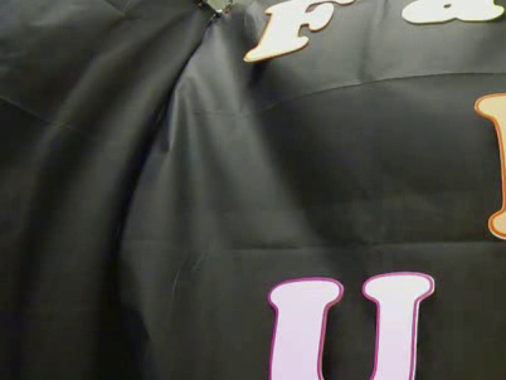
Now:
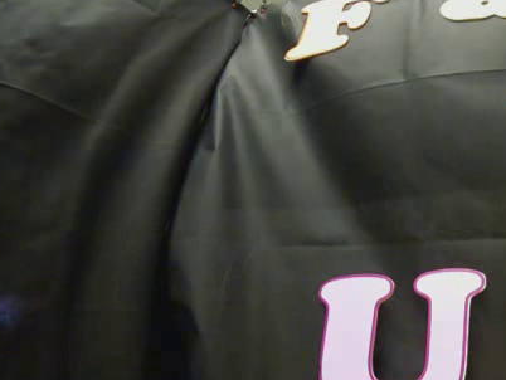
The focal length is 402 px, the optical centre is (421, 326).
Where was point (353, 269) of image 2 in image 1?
[302, 273]
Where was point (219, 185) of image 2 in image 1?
[172, 187]
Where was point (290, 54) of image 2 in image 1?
[249, 55]
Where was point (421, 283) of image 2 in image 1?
[369, 287]
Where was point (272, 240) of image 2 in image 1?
[222, 243]
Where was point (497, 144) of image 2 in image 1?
[449, 147]
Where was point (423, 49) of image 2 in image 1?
[381, 52]
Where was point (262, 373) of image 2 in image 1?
[211, 377]
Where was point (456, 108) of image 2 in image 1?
[409, 112]
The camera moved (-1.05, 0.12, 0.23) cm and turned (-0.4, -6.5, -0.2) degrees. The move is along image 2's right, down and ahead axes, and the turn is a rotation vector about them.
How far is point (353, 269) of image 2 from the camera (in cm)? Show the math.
Match in image 1: (302, 273)
Lens distortion: too large to triangulate
Estimated depth ≈ 69.9 cm
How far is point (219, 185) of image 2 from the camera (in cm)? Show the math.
Match in image 1: (172, 187)
Lens distortion: too large to triangulate
Estimated depth ≈ 60.3 cm
